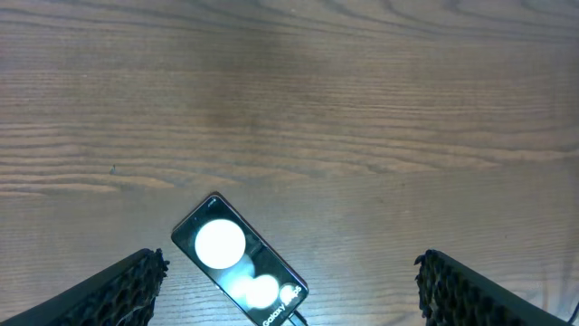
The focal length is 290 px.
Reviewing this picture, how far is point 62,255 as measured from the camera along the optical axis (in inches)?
12.28

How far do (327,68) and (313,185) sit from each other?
15.7 centimetres

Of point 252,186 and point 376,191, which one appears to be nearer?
point 252,186

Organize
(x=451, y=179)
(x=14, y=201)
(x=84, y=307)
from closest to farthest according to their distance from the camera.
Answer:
(x=84, y=307) → (x=14, y=201) → (x=451, y=179)

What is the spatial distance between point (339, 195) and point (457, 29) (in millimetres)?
312

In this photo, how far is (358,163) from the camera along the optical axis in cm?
38.4

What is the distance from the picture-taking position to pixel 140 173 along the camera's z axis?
1.101 feet

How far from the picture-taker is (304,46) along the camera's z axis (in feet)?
1.280

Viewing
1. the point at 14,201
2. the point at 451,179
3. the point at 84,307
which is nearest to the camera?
the point at 84,307

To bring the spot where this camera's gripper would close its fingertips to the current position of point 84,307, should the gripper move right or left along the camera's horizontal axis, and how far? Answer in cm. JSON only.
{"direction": "left", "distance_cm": 4.4}

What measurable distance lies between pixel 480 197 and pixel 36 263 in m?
0.548

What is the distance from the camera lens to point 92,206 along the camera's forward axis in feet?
1.058

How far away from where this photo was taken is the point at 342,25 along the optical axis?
0.404m

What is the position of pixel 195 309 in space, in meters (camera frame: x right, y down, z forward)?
(-0.108, 0.164, 0.329)

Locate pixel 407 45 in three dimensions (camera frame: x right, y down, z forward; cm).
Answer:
(16.5, -16.8, 41.8)

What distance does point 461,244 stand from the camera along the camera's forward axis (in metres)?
0.396

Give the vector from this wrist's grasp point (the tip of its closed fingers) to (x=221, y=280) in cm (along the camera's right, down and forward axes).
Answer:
(-7.9, 9.9, 23.7)

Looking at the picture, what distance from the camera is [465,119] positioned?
42.1cm

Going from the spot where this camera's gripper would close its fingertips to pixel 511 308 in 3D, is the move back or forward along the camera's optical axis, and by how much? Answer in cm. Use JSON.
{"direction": "back", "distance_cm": 3.6}

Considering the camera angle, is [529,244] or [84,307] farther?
[529,244]

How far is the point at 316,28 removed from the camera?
39.6cm

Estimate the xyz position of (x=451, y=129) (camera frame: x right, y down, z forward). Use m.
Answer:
(0.227, -0.047, 0.415)

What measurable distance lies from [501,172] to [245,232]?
0.372 metres

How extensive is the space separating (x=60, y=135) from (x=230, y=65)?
208 mm

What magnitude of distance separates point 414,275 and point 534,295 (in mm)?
185

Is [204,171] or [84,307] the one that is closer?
[84,307]

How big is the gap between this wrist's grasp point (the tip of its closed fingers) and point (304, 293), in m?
0.280
